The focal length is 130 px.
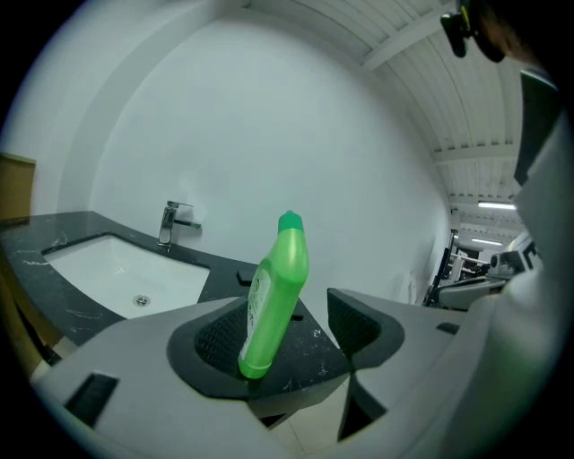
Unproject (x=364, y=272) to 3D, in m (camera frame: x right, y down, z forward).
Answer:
(0.553, 0.320, 0.883)

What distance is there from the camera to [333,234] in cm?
72.1

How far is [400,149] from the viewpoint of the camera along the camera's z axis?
90.1 cm

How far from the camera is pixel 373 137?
75.4cm

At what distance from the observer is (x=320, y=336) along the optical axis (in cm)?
25.1

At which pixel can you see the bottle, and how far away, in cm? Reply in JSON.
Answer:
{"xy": [273, 296], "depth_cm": 12.4}

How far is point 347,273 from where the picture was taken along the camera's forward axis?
81.0cm

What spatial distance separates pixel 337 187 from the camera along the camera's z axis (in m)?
0.691

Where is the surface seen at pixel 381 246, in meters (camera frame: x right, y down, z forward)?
(0.720, 0.146, 0.922)

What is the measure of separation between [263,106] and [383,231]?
3.617ft

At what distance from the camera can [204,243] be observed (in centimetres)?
50.4

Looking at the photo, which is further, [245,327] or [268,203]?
[268,203]

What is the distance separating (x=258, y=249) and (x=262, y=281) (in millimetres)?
452

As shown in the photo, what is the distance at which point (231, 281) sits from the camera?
1.241 ft

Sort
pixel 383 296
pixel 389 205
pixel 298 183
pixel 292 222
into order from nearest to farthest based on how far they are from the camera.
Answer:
pixel 292 222 → pixel 298 183 → pixel 389 205 → pixel 383 296

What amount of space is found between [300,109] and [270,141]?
26.0cm

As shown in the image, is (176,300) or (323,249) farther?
(323,249)
